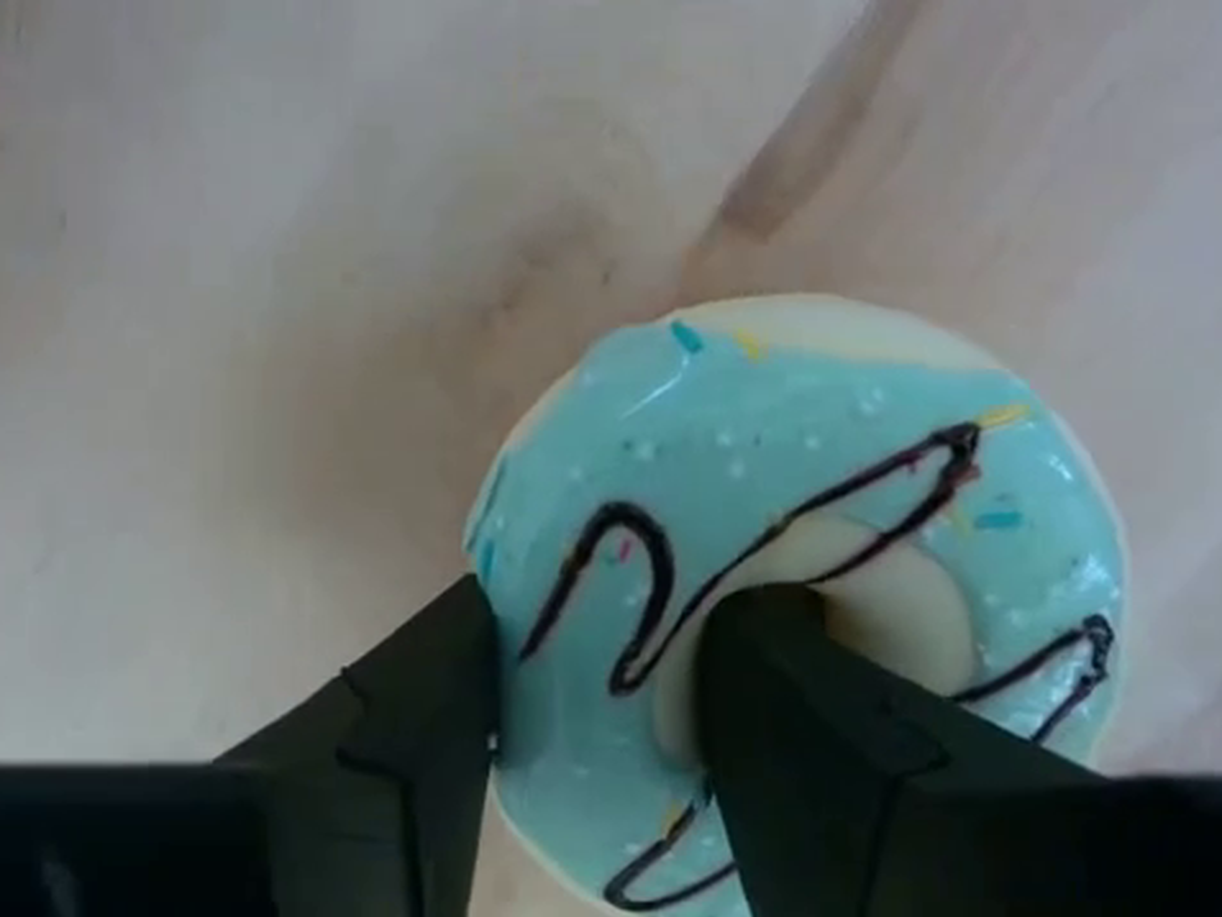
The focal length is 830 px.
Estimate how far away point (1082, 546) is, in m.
0.090
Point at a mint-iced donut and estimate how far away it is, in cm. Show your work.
Pixel: (782, 439)
Endpoints: (506, 709), (1072, 439)
Span in pixels = √((1072 − 506)² + (709 − 439)²) = 627 px
True span ≈ 6.9 cm
Distance from the camera = focal length × true span ÷ span in pixels = 830 × 6.9 ÷ 627 = 9.1 cm
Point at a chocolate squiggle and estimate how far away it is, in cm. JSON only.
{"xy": [616, 513], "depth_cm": 8.8}
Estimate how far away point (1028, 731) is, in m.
0.094
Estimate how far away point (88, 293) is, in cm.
10.8
